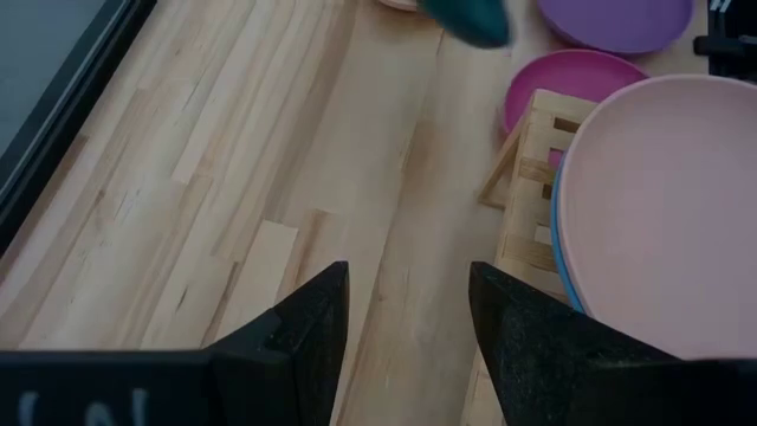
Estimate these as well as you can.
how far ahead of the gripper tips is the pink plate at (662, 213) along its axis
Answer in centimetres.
10.0 cm
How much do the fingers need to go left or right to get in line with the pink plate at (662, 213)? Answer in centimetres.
14.4 cm to the right
